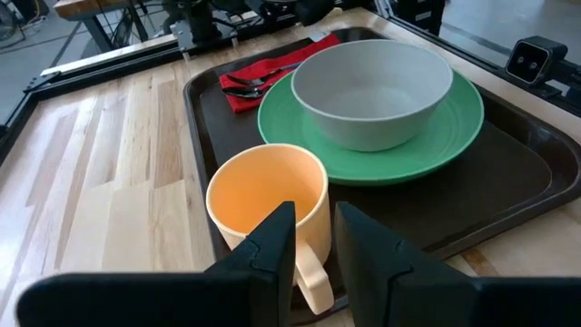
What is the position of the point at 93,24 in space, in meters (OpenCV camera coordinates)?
(-0.980, -0.698, 1.428)

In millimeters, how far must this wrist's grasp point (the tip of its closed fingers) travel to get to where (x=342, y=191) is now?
207

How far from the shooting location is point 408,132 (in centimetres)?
31.0

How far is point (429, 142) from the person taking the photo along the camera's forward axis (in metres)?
0.331

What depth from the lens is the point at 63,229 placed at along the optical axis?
0.337 metres

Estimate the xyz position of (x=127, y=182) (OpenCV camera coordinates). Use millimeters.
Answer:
(-213, 20, 378)

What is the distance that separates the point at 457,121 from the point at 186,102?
0.376m

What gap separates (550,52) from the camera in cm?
34.7

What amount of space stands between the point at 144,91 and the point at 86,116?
10.8 cm

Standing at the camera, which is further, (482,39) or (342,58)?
(482,39)

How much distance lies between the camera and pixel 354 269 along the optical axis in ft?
0.303

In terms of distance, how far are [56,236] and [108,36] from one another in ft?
5.171

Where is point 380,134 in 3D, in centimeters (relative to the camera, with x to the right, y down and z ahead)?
(9.0, -3.2, 30.0)

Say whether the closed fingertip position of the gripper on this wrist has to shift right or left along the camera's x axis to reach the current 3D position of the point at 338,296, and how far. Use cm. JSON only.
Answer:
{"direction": "right", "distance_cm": 2.5}

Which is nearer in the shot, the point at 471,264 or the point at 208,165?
the point at 471,264

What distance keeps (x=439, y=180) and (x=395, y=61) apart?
0.554 feet

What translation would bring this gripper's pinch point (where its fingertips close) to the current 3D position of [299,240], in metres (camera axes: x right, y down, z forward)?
(-0.006, 0.028, 0.076)

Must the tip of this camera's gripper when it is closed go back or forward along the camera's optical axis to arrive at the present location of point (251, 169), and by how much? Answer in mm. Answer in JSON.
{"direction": "forward", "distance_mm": 131}

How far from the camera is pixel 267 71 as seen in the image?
1.657ft

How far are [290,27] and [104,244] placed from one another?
22.13 inches

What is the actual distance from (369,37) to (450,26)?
2.572m

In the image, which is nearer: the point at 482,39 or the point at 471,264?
the point at 471,264

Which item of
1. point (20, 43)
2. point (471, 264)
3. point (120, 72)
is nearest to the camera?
point (471, 264)

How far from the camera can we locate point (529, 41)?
366 mm

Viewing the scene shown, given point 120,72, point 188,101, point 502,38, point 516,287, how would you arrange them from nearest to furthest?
1. point 516,287
2. point 188,101
3. point 120,72
4. point 502,38

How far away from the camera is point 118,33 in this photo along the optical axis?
5.682 ft

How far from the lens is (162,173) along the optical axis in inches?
14.90
